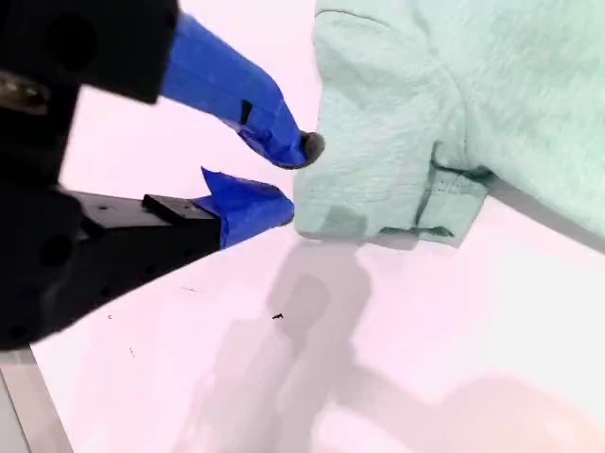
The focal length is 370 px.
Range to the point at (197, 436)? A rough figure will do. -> 14 centimetres or so.
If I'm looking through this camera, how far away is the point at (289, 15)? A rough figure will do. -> Somewhere near 14 centimetres.
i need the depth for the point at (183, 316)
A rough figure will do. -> I'd say 16 centimetres.
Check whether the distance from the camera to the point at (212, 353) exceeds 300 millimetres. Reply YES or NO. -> NO
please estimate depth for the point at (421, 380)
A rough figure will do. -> It's about 9 centimetres away.
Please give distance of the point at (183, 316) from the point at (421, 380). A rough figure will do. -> Approximately 10 centimetres.
